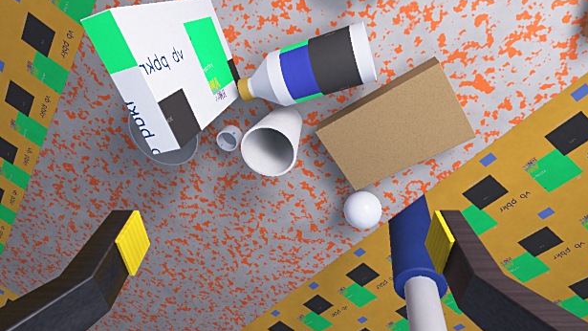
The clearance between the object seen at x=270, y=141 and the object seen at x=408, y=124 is 0.020 m.
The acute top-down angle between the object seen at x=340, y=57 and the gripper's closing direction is 20 deg.
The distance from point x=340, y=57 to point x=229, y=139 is 0.227 m.
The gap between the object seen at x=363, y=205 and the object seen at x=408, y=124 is 0.011 m.
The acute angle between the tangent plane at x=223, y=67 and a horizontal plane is 90 deg.
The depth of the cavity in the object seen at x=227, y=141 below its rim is 0.017 m.
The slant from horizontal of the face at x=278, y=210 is 0 deg.
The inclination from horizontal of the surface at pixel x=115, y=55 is 0 deg.
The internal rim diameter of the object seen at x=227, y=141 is 0.028 m.
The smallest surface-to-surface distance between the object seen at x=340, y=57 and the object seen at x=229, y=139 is 0.064 m.
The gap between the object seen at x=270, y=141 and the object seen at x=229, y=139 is 0.046 m.
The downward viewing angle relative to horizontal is 58 deg.
